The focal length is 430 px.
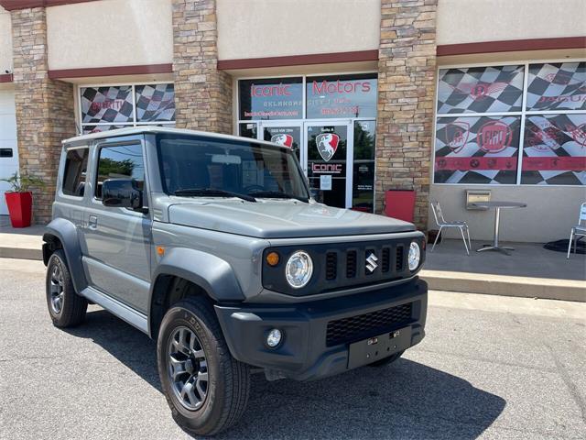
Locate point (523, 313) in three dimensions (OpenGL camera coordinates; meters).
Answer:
(2.77, -1.12, -5.21)

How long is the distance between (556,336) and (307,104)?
7.31 metres

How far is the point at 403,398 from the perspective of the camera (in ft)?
10.3

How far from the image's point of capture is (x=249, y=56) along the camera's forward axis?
30.6 ft

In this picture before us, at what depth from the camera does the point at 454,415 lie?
291cm

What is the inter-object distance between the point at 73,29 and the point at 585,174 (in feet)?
38.7

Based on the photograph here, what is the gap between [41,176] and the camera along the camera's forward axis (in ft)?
35.3

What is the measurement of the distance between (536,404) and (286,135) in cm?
819

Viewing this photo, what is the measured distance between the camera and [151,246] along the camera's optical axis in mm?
3072

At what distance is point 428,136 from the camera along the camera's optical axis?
8508mm

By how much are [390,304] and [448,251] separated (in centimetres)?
570

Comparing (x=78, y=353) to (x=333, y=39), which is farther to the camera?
(x=333, y=39)

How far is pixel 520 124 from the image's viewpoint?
359 inches

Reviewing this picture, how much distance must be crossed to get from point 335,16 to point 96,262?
7.11 metres

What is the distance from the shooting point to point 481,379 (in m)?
3.45

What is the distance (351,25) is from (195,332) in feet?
25.6

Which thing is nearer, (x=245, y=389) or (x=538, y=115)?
(x=245, y=389)

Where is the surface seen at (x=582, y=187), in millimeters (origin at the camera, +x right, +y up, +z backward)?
(5931, 665, -8875)

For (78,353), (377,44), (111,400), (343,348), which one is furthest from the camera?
(377,44)

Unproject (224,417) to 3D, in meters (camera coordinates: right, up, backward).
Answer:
(-0.39, -1.12, -2.46)

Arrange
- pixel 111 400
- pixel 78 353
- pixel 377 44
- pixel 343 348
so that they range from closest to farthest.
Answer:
pixel 343 348
pixel 111 400
pixel 78 353
pixel 377 44

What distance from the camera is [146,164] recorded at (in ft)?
10.6

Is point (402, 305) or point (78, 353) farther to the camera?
point (78, 353)
